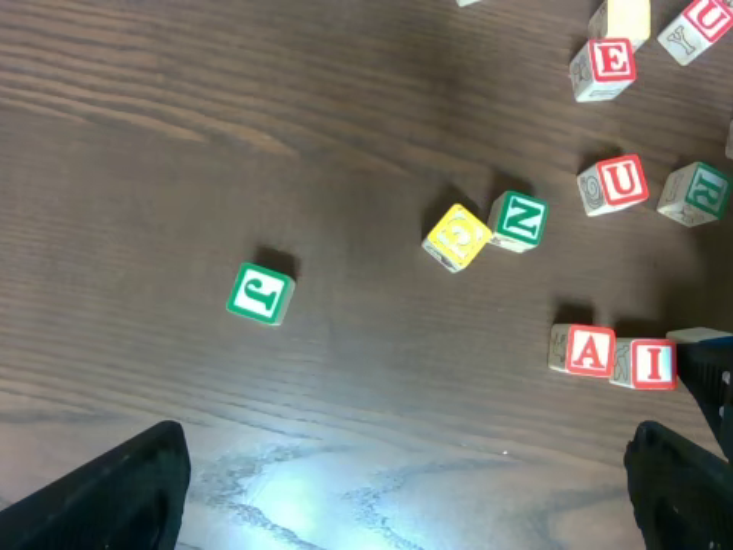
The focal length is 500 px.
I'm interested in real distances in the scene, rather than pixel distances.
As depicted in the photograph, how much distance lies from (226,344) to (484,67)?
0.258 m

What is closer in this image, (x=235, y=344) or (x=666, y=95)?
(x=235, y=344)

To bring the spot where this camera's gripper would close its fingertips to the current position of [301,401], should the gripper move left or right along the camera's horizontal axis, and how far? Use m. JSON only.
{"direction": "left", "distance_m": 0.047}

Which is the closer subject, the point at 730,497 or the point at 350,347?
the point at 730,497

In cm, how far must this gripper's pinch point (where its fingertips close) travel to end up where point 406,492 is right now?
24.6

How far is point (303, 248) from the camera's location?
1.085ft

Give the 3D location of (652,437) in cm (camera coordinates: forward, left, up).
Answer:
(8.2, -5.0, -2.8)

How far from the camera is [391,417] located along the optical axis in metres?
0.320

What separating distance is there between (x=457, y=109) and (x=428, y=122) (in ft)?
0.076

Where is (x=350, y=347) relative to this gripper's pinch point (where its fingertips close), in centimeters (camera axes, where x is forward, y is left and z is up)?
(22.9, 1.6, -1.3)

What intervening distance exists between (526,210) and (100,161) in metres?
0.277

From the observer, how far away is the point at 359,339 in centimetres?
32.5

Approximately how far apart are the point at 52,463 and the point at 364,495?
192 mm

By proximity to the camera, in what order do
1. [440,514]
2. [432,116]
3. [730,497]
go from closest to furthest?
1. [730,497]
2. [440,514]
3. [432,116]

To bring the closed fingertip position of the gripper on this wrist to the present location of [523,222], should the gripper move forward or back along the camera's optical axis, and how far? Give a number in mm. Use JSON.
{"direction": "forward", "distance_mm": 208}

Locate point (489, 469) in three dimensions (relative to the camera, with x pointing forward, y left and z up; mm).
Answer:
(318, -80, -127)

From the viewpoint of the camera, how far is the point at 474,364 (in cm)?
32.5

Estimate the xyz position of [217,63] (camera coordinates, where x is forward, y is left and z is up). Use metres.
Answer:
(0.343, 0.100, 0.143)

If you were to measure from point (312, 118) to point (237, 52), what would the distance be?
69mm

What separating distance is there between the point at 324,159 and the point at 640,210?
224 millimetres

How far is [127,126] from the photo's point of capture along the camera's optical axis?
1.107 feet

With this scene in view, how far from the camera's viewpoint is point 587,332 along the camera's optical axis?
298 millimetres

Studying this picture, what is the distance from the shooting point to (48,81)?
34.0 cm

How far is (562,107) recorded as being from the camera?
0.343 m

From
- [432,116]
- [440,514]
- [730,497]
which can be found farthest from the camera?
[432,116]

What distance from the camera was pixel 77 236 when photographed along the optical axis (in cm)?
32.9

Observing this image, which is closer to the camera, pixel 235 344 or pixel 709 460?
pixel 709 460
